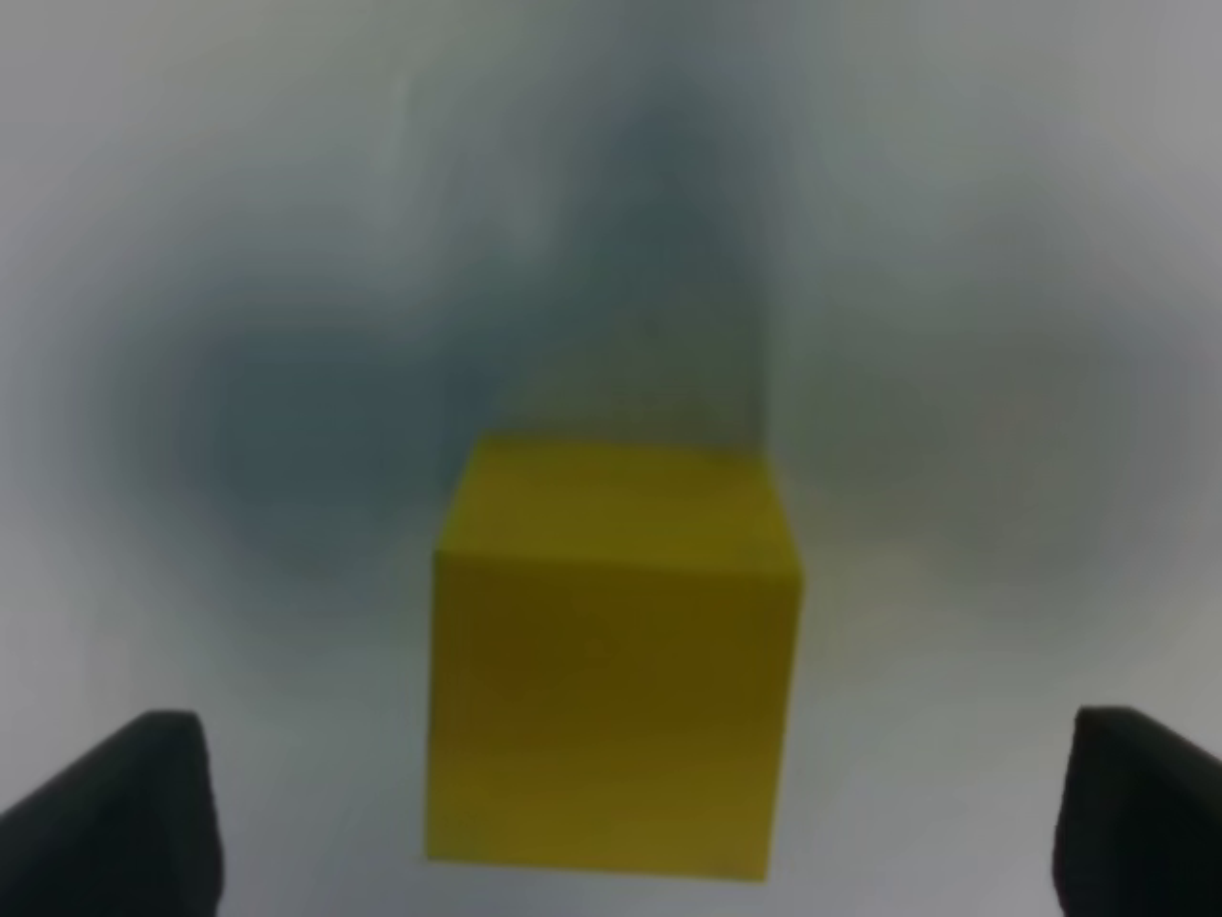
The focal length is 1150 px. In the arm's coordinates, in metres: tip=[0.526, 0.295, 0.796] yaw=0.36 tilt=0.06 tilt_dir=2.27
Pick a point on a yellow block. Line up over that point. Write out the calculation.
Yellow block: at (617, 583)
Where the gripper would land: (653, 736)
Offset right in the image ≈ -0.003 m
Offset up in the image ≈ 0.017 m
Image right, in the arm's axes = (cos(yaw), sin(yaw)) = (cos(0.36), sin(0.36)) = (0.936, 0.352)
Image up, in the arm's axes = (-sin(yaw), cos(yaw)) = (-0.352, 0.936)
Move = offset right × image right + offset up × image up = -0.003 × (0.936, 0.352) + 0.017 × (-0.352, 0.936) = (-0.009, 0.015) m
Target = tip + move = (0.526, 0.295) + (-0.009, 0.015) = (0.517, 0.310) m
Length of the move = √((-0.009)² + 0.015²) = 0.017 m
Lined up before the move (within 0.02 m)? 0.017 < 0.02, so yes
